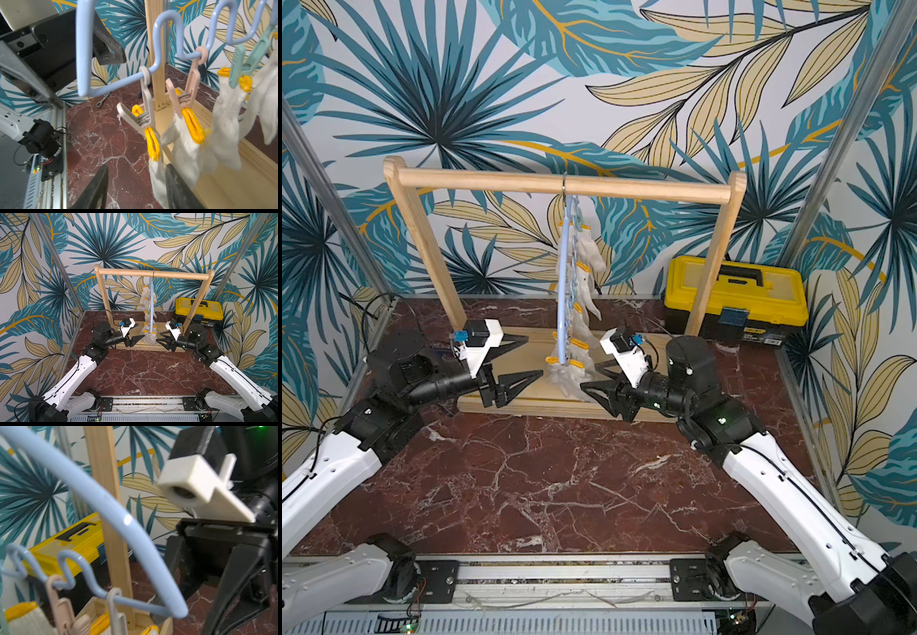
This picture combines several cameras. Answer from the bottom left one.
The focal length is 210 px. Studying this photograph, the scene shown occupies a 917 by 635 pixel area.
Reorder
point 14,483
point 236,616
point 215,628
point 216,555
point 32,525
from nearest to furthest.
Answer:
point 215,628 < point 236,616 < point 216,555 < point 14,483 < point 32,525

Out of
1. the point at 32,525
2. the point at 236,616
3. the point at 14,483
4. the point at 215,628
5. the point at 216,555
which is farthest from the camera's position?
the point at 32,525

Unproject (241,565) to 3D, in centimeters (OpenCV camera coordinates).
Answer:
(8.0, 2.6, 16.1)

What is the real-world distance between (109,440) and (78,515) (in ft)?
1.848

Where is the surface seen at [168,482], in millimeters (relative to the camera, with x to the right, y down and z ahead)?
(21, -30, 150)

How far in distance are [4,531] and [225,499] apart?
0.623m

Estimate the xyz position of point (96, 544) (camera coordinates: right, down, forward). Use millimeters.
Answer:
(-127, 42, 633)

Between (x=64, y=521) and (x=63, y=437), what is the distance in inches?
10.84

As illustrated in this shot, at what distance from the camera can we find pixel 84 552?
593 millimetres

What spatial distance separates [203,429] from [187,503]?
0.155 feet

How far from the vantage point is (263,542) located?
0.534ft

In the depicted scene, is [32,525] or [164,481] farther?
[32,525]

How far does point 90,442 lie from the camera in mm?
369

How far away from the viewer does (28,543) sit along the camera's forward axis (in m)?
0.675

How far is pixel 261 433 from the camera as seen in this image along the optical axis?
196 millimetres

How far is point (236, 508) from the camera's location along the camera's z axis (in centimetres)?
17.3

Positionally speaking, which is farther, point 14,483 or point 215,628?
point 14,483

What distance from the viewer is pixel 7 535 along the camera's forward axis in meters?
0.609

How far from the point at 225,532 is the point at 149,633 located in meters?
0.108

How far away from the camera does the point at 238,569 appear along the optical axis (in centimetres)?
16.0

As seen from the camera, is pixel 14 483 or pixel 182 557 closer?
pixel 182 557

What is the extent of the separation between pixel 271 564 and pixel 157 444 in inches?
22.82

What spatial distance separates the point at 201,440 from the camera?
144mm
